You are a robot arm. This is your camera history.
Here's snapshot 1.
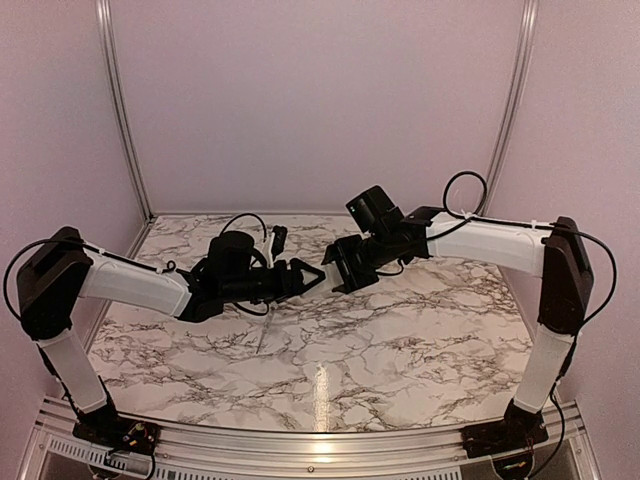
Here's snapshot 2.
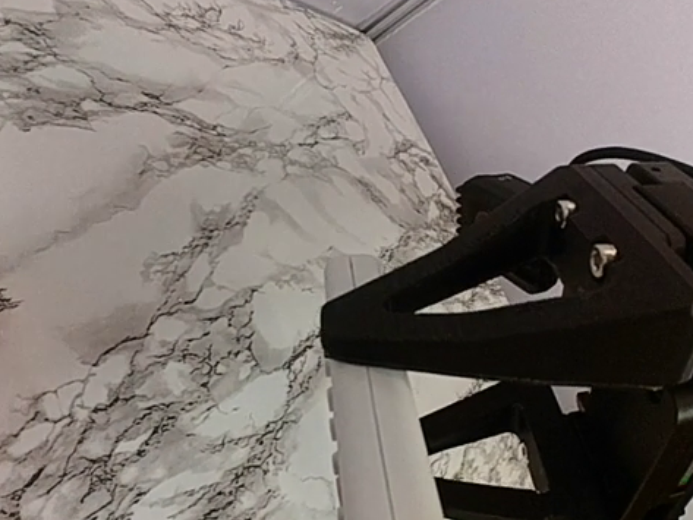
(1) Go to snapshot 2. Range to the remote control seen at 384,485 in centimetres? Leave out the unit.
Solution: 8.2
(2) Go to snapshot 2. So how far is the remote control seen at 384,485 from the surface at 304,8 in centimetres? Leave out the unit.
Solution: 60.5
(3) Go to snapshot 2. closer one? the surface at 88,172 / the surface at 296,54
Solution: surface at 88,172
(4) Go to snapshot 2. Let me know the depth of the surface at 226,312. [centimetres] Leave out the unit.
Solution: 28.4
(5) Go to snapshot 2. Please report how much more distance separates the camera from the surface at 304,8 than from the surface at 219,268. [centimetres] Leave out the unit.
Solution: 27.2
